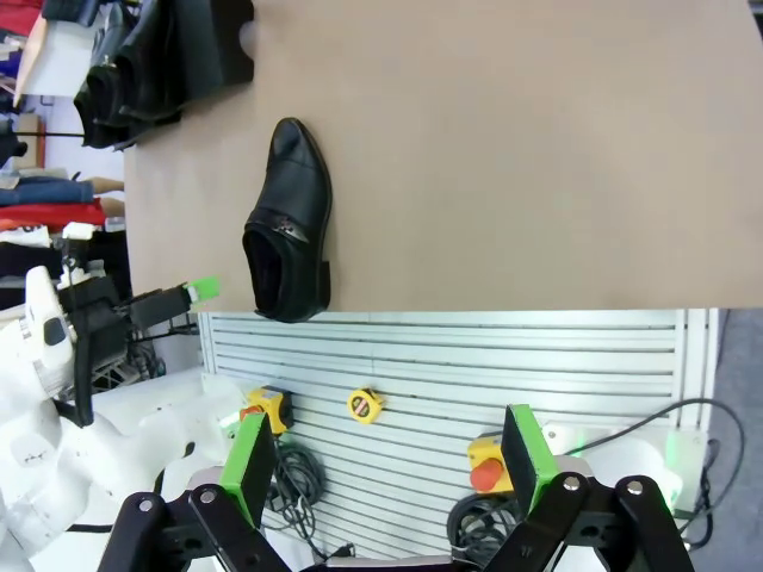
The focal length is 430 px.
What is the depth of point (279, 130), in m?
0.555
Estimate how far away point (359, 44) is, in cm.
50.4
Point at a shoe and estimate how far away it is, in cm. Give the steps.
Location: (284, 231)
Edges: (248, 219), (327, 221)
Span in the image = √((327 - 248)² + (221 - 219)²) = 79 px
Physical span ≈ 10.1 cm
Depth = focal length · physical span / span in the image = 430 · 10.1 / 79 = 55.0 cm
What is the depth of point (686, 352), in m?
0.456
